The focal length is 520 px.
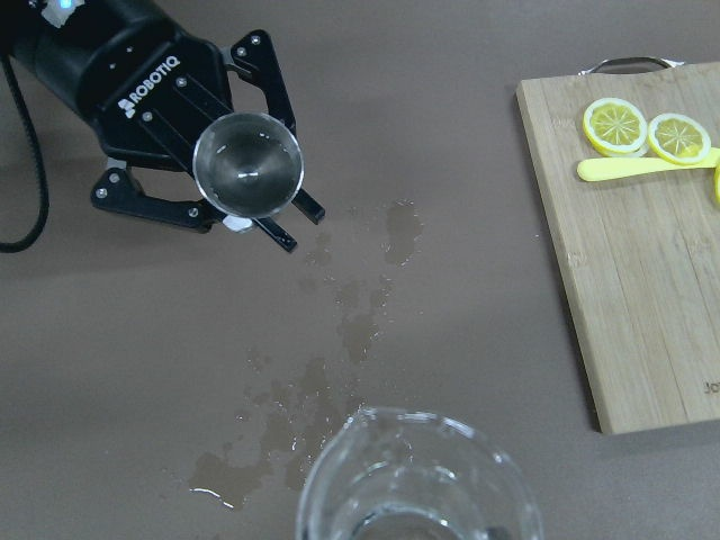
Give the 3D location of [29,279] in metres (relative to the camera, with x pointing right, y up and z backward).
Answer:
(-0.288, -0.010, -0.450)

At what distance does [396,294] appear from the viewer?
45.5 cm

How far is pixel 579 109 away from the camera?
1.618 feet

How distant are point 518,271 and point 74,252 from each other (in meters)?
0.39

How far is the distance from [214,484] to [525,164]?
0.39 meters

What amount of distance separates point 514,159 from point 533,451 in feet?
0.87

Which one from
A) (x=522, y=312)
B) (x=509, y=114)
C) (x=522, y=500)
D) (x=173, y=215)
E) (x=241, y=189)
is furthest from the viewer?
(x=509, y=114)

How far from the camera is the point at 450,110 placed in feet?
1.68

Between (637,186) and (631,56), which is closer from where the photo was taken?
(637,186)

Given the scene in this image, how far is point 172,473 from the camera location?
0.41 meters

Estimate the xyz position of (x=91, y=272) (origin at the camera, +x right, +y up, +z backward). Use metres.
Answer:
(-0.235, -0.004, -0.454)

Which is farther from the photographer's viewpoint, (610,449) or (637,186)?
(637,186)

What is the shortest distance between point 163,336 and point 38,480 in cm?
14.1

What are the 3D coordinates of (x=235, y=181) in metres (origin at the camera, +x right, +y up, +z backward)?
(-0.061, 0.042, -0.252)

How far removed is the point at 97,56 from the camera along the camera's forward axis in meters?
0.27

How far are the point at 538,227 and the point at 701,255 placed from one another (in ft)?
0.46

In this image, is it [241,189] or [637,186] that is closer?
[241,189]

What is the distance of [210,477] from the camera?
1.336 feet

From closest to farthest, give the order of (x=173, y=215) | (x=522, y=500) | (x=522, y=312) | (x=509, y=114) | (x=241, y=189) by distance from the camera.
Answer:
(x=241, y=189) → (x=173, y=215) → (x=522, y=500) → (x=522, y=312) → (x=509, y=114)

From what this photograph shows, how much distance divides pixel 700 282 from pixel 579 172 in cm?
13.8

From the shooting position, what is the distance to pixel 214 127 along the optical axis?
23.6cm

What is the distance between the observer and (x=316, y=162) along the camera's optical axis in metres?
0.49

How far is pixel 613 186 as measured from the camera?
471 millimetres
